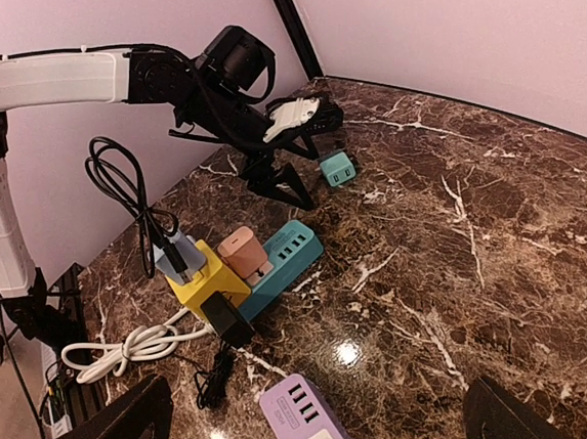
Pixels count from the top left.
Which fits the blank to make this true, farther from or closer to: 'the teal power strip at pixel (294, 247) is ___ the camera than the adapter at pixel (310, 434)'?
farther from
If someone wrongly assumed the adapter and the teal power strip were equally far from the camera, would they underestimate or overestimate how big the adapter is compared with the teal power strip?
overestimate
